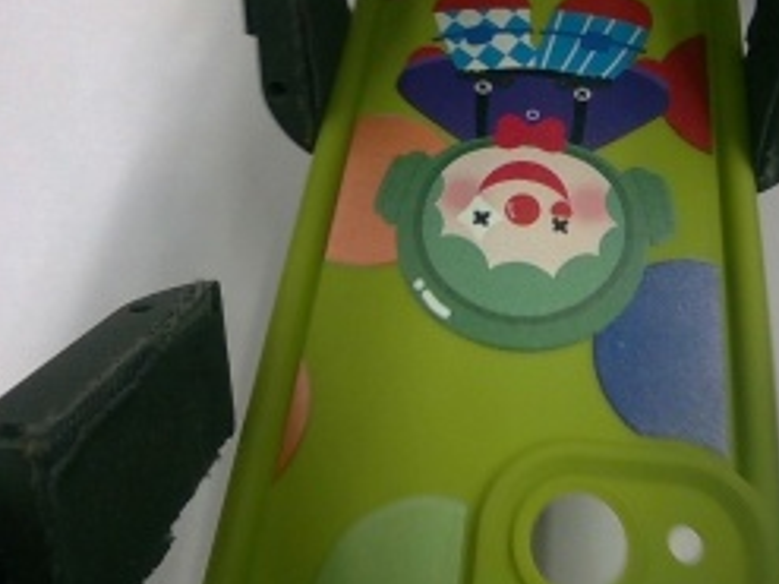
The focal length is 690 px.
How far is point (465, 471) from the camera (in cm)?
9.0
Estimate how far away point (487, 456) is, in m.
0.091
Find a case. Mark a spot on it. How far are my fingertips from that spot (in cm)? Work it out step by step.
Where the fingertips would meet: at (547, 304), depth: about 11.2 cm
Case: at (528, 361), depth: about 9.7 cm
Ahead = object depth - fingertip depth = 9.7 - 11.2 = -1.5 cm
Right of the fingertips: about -0.4 cm
Down from the fingertips: about 0.7 cm
Distance = sqrt(ahead^2 + right^2 + down^2) = sqrt((-1.5)^2 + (-0.4)^2 + 0.7^2) = 1.7 cm
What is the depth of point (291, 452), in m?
0.093
